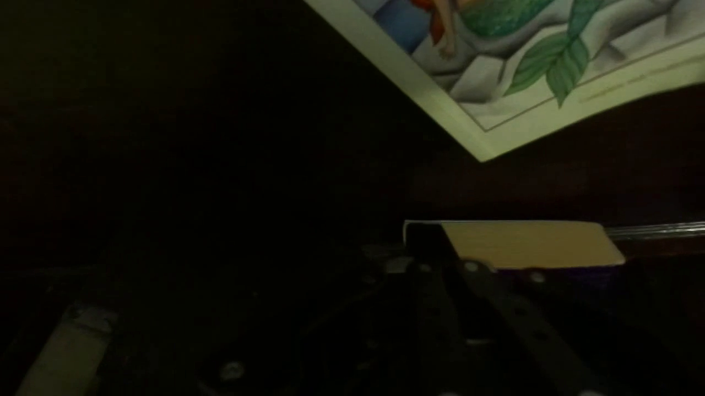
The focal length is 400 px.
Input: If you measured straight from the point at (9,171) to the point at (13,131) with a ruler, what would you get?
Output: Approx. 1.6 inches
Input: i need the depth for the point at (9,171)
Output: Approx. 9.9 inches
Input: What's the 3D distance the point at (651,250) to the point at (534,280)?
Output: Approx. 6.5 inches
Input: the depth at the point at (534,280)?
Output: Approx. 4.7 inches
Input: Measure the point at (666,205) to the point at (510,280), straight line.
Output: Approx. 5.7 inches
